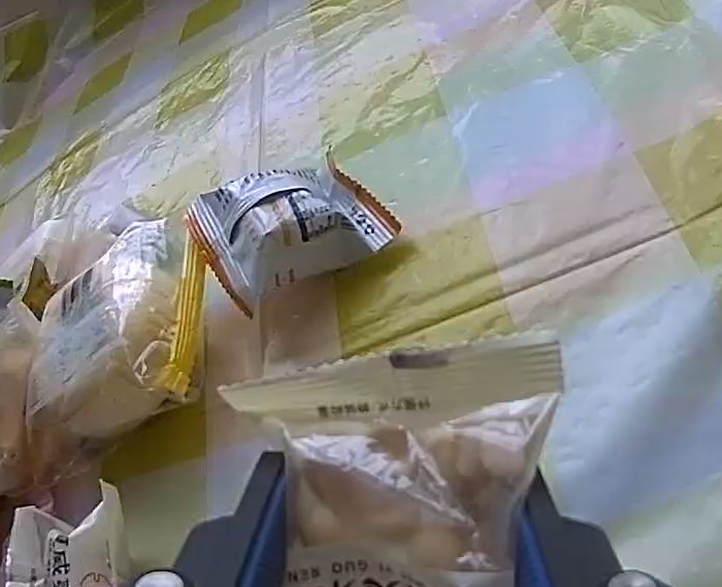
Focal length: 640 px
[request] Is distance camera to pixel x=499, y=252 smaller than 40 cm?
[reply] Yes.
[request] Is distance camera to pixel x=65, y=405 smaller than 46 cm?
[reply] Yes.
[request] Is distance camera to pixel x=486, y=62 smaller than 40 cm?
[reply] Yes.
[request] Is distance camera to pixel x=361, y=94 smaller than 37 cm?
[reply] Yes.
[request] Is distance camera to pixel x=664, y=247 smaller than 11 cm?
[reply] No.
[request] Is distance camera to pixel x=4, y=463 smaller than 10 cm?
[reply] No.
